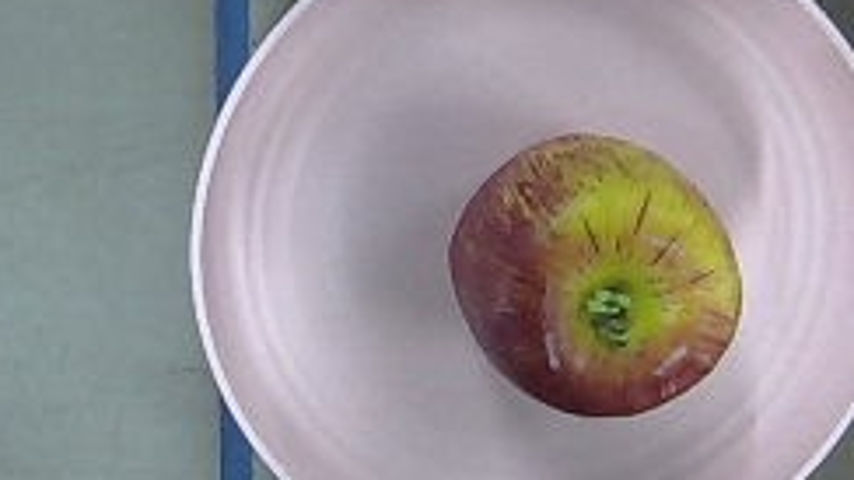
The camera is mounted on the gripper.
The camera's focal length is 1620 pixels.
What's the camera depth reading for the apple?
40.4 centimetres.
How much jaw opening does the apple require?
7.4 centimetres.
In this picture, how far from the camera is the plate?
46.1 centimetres.
